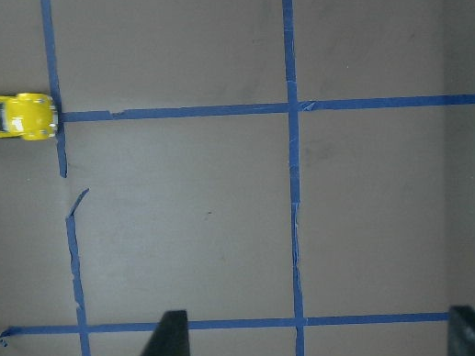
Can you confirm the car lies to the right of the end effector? No.
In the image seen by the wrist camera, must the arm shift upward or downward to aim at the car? Up.
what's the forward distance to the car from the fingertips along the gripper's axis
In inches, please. About 10.7 in.
